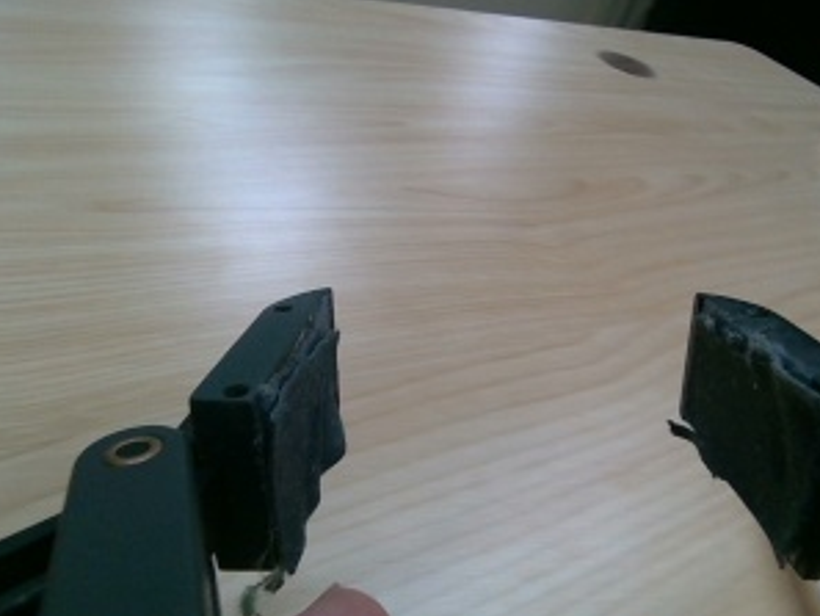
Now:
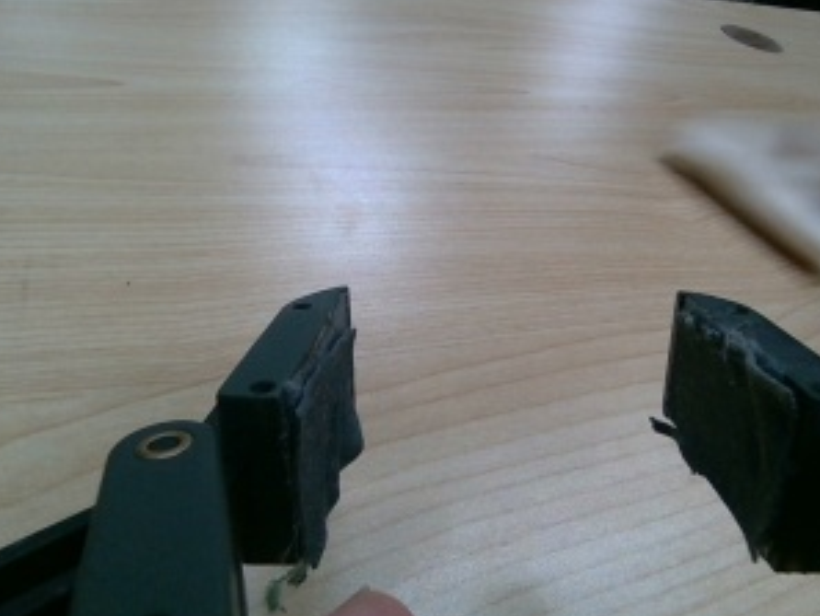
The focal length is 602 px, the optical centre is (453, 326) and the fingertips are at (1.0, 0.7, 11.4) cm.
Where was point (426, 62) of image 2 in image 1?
[315, 95]
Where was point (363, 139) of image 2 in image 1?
[261, 177]
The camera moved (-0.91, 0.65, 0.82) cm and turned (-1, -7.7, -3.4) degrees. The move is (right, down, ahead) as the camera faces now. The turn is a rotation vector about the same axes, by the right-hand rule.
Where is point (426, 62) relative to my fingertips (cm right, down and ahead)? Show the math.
In image 1: (315, 95)
Lens distortion: small
Without the rotation = (315, 95) rotated by (1, 7.7, 3.4) degrees = (411, 82)
Parallax in y = 82 - 62 = 20 px
Pixels from centre = 82 - 326 = -244 px
Depth = (focal length · move down - pixels from centre · move ahead) / parallax = (602 · 0.65 - (-244) · 0.82) / 20 = (391.3 - (-200.08)) / 20 = 591.38 / 20 = 29.6 cm
Right of the camera = (x - centre x) · depth / focal length = (426 - 453) · 29.6 / 602 = -1.3 cm
Down from the camera = (y - centre y) · depth / focal length = (62 - 326) · 29.6 / 602 = -13.0 cm
From the fingertips = (right, down, depth) - fingertips = (-1.3, -13.0, 29.6) - (1.0, 0.7, 11.4) = (-2.3, -13.7, 18.2) cm
Would closing now pinch that exact spot? no
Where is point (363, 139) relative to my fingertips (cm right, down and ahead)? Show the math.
In image 1: (261, 177)
Lens distortion: small
Without the rotation = (261, 177) rotated by (1, 7.7, 3.4) degrees = (355, 162)
Parallax in y = 162 - 139 = 23 px
Pixels from centre = 162 - 326 = -164 px
Depth = (focal length · move down - pixels from centre · move ahead) / parallax = (602 · 0.65 - (-164) · 0.82) / 23 = (391.3 - (-134.48)) / 23 = 525.78 / 23 = 22.9 cm
Right of the camera = (x - centre x) · depth / focal length = (363 - 453) · 22.9 / 602 = -3.4 cm
Down from the camera = (y - centre y) · depth / focal length = (139 - 326) · 22.9 / 602 = -7.1 cm
From the fingertips = (right, down, depth) - fingertips = (-3.4, -7.1, 22.9) - (1.0, 0.7, 11.4) = (-4.4, -7.8, 11.5) cm
Would closing now pinch that exact spot? no
